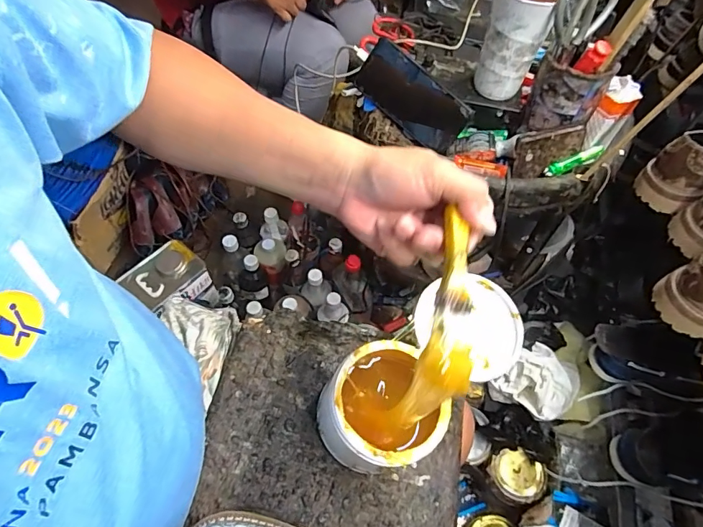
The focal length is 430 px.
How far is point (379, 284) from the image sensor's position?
3.313ft

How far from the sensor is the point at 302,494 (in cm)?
39.1

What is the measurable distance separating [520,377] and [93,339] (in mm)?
698

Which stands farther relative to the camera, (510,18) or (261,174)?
(510,18)

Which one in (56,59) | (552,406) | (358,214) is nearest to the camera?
(56,59)

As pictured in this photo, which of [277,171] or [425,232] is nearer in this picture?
[425,232]

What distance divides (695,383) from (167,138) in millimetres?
787

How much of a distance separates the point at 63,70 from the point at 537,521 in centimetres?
85.3

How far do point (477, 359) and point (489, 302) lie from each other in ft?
0.206

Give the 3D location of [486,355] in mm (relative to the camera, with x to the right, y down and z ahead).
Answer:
(132, 90, 420)

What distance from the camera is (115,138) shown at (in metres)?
0.994

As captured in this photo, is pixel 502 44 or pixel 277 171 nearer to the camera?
pixel 277 171

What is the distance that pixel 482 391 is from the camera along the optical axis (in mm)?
818

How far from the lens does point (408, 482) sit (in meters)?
0.419

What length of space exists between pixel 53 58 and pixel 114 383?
0.200 metres

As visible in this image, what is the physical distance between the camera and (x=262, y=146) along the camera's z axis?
0.350 metres

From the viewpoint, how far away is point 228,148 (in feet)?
1.172

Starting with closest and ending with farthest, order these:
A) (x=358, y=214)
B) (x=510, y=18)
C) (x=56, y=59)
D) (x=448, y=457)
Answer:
(x=56, y=59) → (x=358, y=214) → (x=448, y=457) → (x=510, y=18)

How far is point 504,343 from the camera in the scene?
428 millimetres

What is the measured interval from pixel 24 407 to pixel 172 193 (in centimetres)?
95.1

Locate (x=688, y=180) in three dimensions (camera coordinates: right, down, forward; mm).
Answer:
(436, -108, 560)

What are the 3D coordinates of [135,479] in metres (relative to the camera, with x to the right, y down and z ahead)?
(-0.139, 0.140, 0.279)

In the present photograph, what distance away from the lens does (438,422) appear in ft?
1.231
